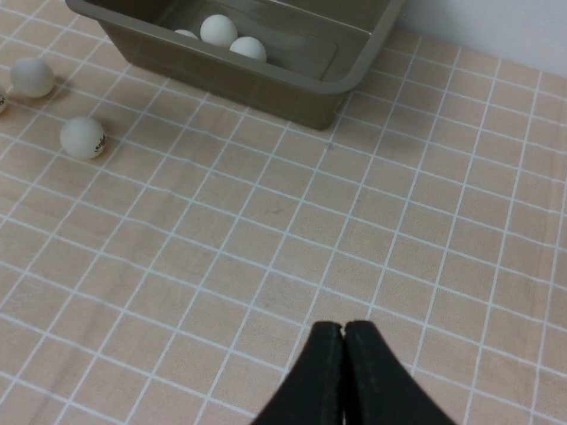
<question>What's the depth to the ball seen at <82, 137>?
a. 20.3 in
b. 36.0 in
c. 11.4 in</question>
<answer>a</answer>
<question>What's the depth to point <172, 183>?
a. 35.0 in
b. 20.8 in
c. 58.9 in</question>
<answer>b</answer>
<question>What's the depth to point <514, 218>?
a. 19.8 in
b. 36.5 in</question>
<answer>a</answer>
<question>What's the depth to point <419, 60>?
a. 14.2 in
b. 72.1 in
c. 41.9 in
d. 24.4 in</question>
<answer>d</answer>
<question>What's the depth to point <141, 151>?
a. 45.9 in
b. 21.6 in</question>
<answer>b</answer>
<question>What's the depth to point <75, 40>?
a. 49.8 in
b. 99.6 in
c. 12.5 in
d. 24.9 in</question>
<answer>d</answer>
